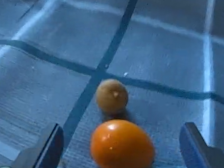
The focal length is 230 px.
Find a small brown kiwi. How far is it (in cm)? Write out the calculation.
Location: (112, 95)
Endpoints: (101, 82), (122, 112)
Apparent span = sqrt((122 - 101)^2 + (112 - 82)^2) = 37 px
Real span ≈ 2.9 cm
Distance from the camera = focal length * real span / apparent span = 230 * 2.9 / 37 = 18.0 cm
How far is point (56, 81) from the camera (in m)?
0.20
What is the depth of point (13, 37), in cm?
23.9
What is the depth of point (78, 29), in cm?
25.8
